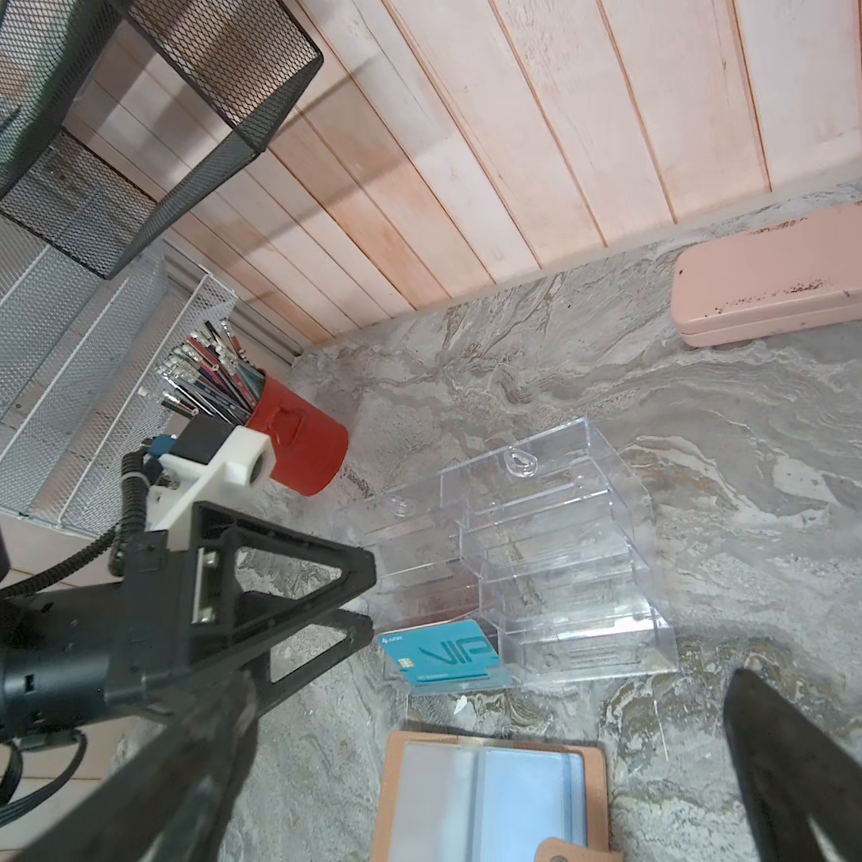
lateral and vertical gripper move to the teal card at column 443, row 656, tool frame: Left: 0.035 m, down: 0.187 m
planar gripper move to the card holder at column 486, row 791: Left: 0.005 m, down: 0.227 m
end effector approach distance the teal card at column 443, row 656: 0.163 m
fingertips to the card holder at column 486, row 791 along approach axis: 0.106 m
